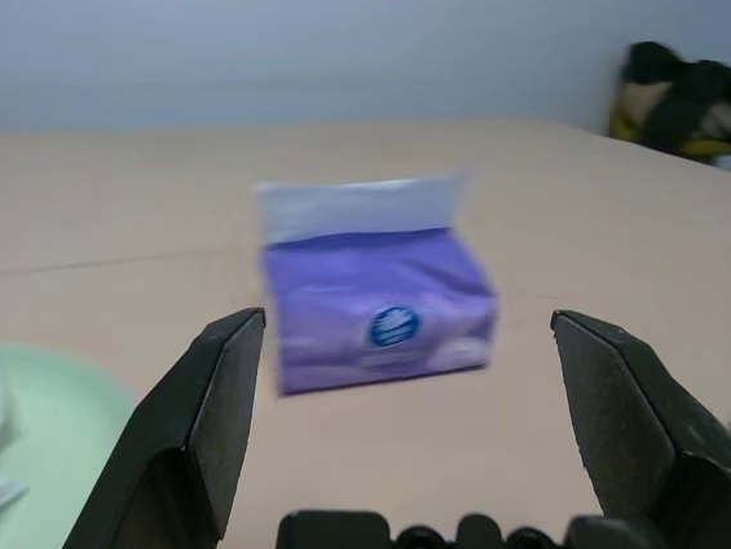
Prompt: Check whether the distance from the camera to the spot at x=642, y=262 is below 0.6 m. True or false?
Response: true

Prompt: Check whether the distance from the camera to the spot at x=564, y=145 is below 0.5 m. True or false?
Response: false

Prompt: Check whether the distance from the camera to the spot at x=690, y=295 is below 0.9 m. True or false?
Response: true

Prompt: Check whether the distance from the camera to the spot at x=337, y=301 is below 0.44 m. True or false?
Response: true

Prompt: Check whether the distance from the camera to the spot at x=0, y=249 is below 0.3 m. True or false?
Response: false

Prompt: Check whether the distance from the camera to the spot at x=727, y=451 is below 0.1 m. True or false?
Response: true

